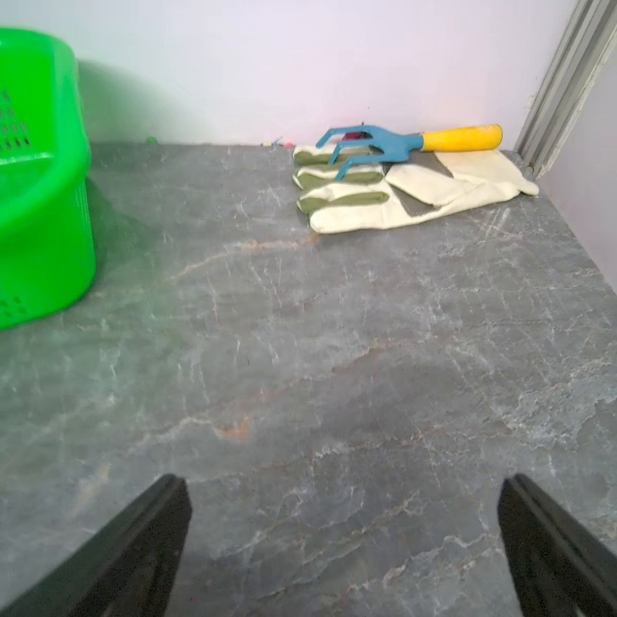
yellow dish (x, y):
can't see any yellow dish
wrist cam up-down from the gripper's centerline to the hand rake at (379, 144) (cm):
up by 7
